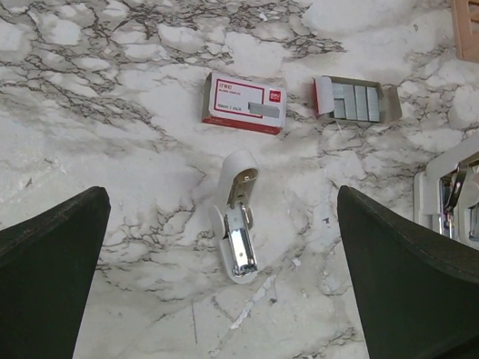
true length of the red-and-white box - 0.07m
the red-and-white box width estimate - 0.04m
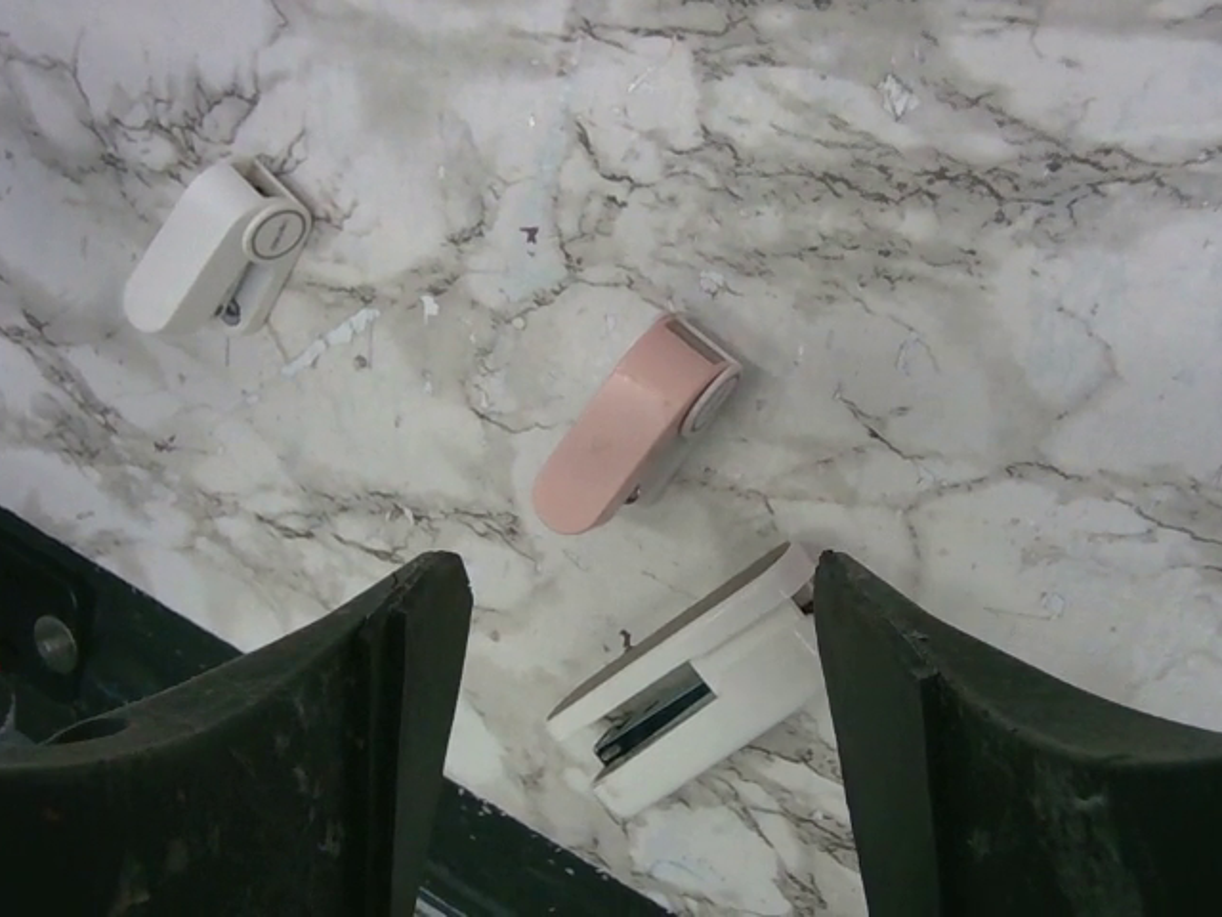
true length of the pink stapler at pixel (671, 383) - 0.07m
